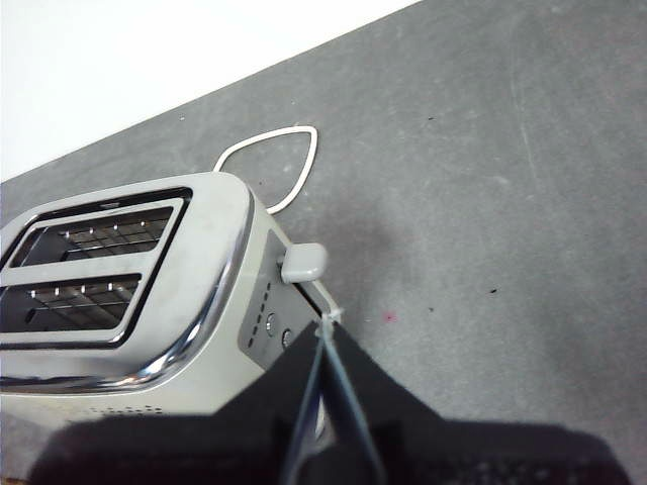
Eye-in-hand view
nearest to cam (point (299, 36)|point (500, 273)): point (500, 273)
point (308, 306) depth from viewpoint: 329 millimeters
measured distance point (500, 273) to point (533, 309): 41 millimeters
